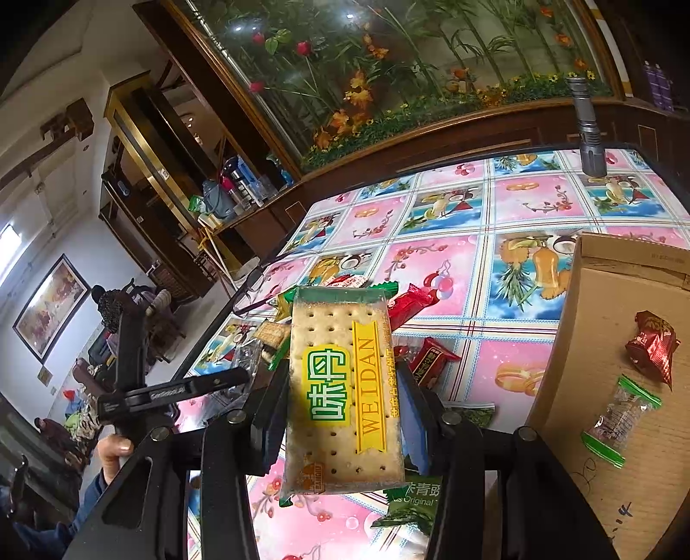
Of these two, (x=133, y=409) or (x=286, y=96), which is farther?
(x=286, y=96)

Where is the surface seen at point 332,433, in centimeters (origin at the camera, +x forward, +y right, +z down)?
(9.4, -0.3, 5.3)

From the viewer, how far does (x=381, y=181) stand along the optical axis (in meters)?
0.552

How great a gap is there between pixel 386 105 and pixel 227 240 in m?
1.564

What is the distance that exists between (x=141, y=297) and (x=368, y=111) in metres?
3.092

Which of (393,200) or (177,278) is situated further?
(177,278)

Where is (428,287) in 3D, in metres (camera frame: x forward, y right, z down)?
(0.264, 0.090, -0.010)

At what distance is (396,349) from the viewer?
0.230 m

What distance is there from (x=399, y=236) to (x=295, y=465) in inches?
13.25

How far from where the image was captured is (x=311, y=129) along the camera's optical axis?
121.7 cm

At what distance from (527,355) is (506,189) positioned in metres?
0.276

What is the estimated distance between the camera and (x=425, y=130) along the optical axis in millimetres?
942

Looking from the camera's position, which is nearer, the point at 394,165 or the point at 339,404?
the point at 339,404

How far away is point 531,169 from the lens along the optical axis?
30.9 cm

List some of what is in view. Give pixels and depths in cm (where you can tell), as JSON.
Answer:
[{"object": "framed painting", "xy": [48, 307]}, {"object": "fruit-patterned worktop", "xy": [452, 224], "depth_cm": 32.0}, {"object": "cardboard box", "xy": [604, 345]}]

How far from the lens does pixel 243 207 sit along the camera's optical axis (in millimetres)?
1684

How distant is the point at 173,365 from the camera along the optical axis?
2398 millimetres

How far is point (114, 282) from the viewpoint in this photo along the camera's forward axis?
3097 mm
